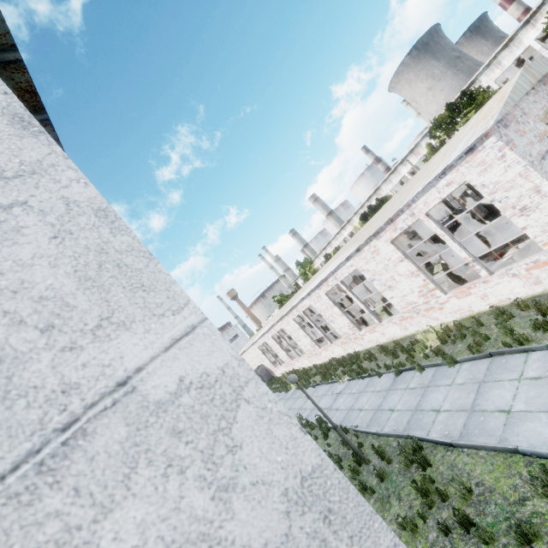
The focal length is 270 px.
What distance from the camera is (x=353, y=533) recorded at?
2.69ft

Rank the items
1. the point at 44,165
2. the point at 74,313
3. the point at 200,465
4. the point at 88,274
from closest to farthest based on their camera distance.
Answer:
the point at 200,465, the point at 74,313, the point at 88,274, the point at 44,165

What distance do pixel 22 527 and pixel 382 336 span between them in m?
16.7

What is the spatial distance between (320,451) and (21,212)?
4.19 ft

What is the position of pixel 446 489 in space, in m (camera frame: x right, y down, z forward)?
(3.73, 4.65, 5.92)

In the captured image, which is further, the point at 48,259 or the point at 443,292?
the point at 443,292

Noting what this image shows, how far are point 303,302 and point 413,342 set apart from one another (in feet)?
27.1

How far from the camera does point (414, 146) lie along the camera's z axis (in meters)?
40.0

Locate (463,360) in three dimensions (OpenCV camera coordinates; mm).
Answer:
(6154, 2792, 8891)

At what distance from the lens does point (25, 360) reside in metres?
0.77

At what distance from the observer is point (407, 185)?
48.2ft

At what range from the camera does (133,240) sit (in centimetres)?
100

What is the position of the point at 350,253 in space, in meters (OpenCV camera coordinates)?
(3.82, -1.04, 13.64)

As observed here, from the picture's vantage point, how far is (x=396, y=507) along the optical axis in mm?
6477

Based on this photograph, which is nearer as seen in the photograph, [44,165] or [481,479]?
[44,165]

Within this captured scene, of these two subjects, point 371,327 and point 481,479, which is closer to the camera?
point 481,479

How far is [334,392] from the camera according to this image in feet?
49.5

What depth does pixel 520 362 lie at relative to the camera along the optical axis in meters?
7.19

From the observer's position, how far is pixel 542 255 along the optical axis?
833cm

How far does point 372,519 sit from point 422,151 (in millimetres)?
47873

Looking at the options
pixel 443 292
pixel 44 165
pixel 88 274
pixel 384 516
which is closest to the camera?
pixel 88 274

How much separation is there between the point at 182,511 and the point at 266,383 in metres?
35.7

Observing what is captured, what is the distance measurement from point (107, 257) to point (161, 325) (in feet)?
1.02
